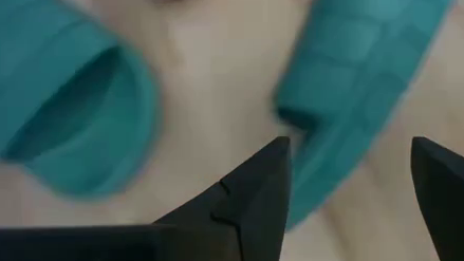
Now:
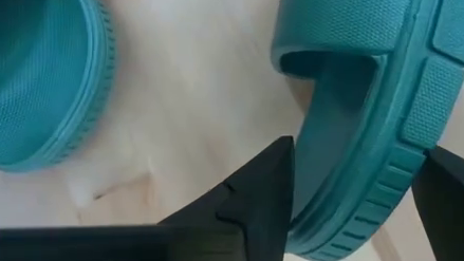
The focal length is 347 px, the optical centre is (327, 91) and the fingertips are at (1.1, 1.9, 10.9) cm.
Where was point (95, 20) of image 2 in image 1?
[149, 90]
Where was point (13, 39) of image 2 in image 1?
[87, 102]
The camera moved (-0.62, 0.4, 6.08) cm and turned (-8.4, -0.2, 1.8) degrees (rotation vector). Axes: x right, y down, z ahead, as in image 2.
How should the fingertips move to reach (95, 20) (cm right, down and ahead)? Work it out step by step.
Same point in image 1: (149, 90)
Lens distortion: small
Corrected for the turn = (149, 90) rotated by (8.4, 0.2, -1.8) degrees = (148, 44)
Parallax in x = 148 - 95 = 53 px
Pixels from centre = 148 - 327 = -179 px
Depth = (focal length × move right - pixels from centre × move ahead) / parallax = (347 × (-0.62) - (-179) × 6.08) / 53 = (-215.14 - (-1088.32)) / 53 = 873.18 / 53 = 16.5 cm
Right of the camera ≈ -11.2 cm
Down from the camera ≈ -3.4 cm
Offset = (right, down, depth) - fingertips = (-11.2, -3.4, 16.5) - (1.1, 1.9, 10.9) = (-12.3, -5.3, 5.6) cm
Would closing now pinch that exact spot? no
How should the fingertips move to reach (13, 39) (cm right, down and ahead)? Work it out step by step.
Same point in image 1: (87, 102)
Lens distortion: small
Corrected for the turn = (87, 102) rotated by (8.4, 0.2, -1.8) degrees = (87, 59)
Parallax in x = 87 - 13 = 74 px
Pixels from centre = 87 - 327 = -240 px
Depth = (focal length × move right - pixels from centre × move ahead) / parallax = (347 × (-0.62) - (-240) × 6.08) / 74 = (-215.14 - (-1459.2)) / 74 = 1244.06 / 74 = 16.8 cm
Right of the camera ≈ -15.4 cm
Down from the camera ≈ -2.5 cm
Offset = (right, down, depth) - fingertips = (-15.4, -2.5, 16.8) - (1.1, 1.9, 10.9) = (-16.5, -4.4, 5.9) cm
Would closing now pinch that exact spot? no
